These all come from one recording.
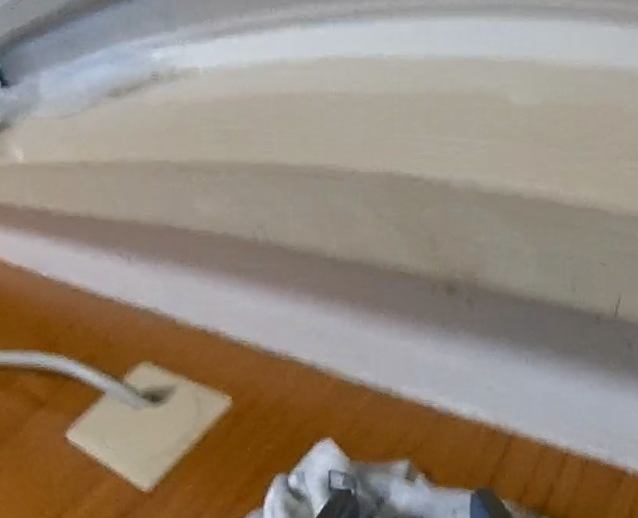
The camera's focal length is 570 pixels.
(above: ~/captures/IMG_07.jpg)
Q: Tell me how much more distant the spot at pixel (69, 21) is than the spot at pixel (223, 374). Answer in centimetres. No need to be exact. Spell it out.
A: twelve centimetres
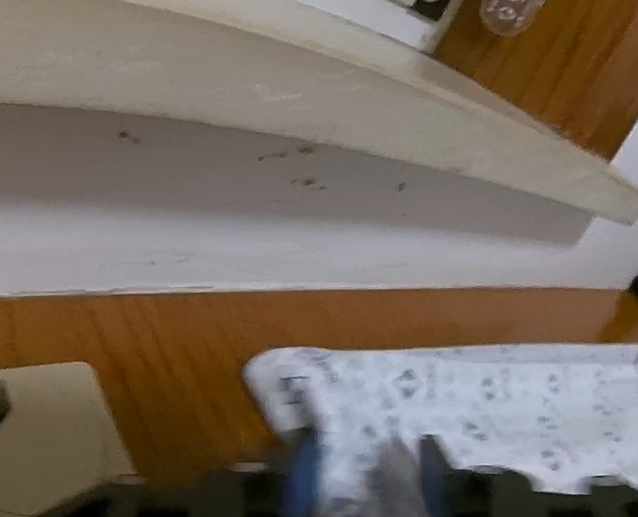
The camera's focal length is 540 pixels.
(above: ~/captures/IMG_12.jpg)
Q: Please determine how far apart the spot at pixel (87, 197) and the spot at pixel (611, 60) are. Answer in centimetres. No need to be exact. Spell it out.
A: twenty-six centimetres
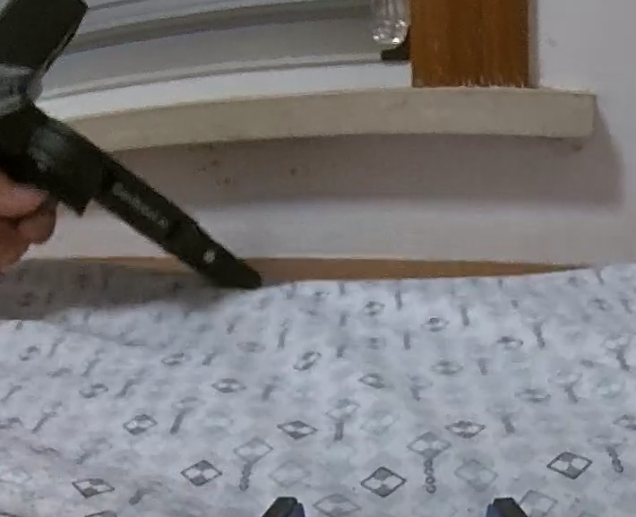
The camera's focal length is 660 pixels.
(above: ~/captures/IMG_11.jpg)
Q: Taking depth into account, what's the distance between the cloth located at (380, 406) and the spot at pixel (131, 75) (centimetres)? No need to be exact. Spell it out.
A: forty-five centimetres
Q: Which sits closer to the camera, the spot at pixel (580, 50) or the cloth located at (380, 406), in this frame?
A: the cloth located at (380, 406)
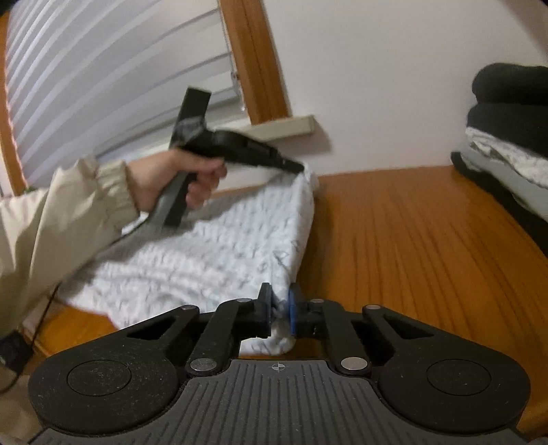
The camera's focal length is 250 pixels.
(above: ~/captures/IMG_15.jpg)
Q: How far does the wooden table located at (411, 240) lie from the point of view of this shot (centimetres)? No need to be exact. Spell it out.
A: twenty-two centimetres
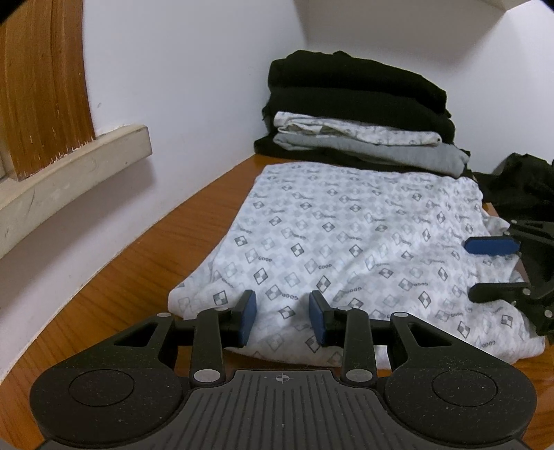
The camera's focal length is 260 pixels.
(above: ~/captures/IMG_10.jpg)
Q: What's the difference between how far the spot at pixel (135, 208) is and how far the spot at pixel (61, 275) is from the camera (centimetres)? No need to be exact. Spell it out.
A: seven centimetres
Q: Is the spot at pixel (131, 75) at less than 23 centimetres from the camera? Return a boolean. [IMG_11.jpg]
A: false
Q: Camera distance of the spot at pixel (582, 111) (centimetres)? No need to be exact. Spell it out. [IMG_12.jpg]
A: twenty-six centimetres
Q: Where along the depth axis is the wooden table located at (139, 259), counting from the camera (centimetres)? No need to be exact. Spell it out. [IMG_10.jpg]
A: twenty-two centimetres
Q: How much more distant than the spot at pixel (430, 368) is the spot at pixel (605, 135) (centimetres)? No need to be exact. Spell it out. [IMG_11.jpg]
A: fifteen centimetres
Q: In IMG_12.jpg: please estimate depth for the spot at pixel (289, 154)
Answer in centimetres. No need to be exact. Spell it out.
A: twenty centimetres
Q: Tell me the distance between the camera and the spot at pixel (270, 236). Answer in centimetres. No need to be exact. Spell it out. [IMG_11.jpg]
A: forty-seven centimetres
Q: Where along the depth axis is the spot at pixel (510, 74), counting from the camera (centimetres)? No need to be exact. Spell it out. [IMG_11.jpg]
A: thirty-nine centimetres
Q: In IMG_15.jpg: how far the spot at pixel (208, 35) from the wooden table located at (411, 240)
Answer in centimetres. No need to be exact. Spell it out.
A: fifty-four centimetres
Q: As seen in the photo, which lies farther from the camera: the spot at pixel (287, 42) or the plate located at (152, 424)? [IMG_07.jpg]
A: the spot at pixel (287, 42)
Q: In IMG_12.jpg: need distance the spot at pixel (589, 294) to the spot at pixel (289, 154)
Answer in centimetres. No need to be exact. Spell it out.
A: thirty-six centimetres
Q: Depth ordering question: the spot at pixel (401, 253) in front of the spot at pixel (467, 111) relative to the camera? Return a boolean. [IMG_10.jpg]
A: true
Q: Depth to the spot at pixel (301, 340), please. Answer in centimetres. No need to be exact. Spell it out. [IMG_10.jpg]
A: thirteen centimetres
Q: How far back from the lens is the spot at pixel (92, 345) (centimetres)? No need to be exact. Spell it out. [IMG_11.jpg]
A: twenty-eight centimetres
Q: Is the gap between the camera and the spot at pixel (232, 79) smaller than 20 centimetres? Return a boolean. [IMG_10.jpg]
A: false
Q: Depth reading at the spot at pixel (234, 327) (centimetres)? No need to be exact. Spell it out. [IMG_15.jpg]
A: eight centimetres
